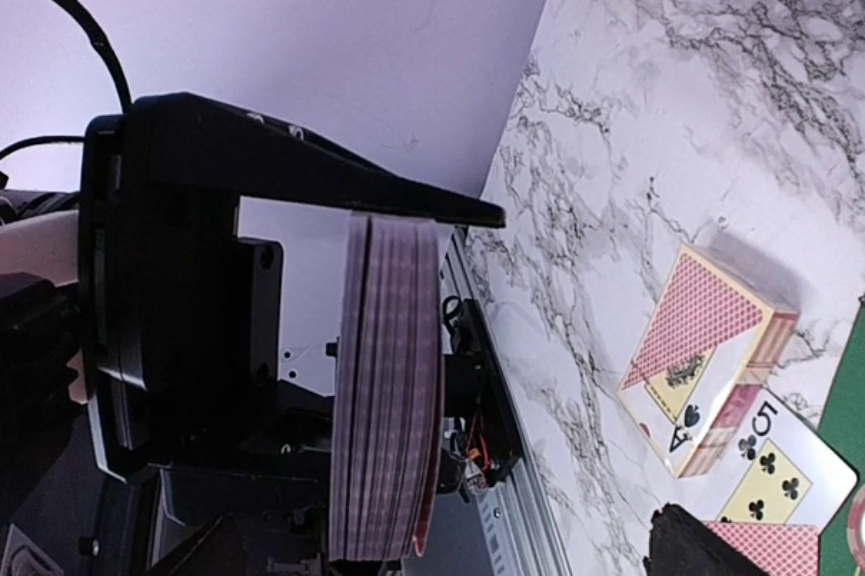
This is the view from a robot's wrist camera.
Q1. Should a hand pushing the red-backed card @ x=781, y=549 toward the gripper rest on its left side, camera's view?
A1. no

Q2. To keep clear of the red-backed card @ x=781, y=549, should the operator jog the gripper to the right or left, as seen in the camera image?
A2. left

